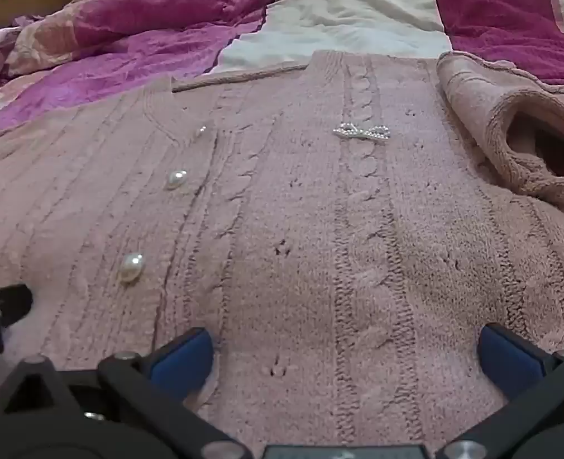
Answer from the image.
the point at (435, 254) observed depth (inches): 6
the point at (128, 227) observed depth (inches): 8
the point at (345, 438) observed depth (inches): 4
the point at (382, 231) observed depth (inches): 6
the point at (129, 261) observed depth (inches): 7
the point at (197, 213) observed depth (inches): 8
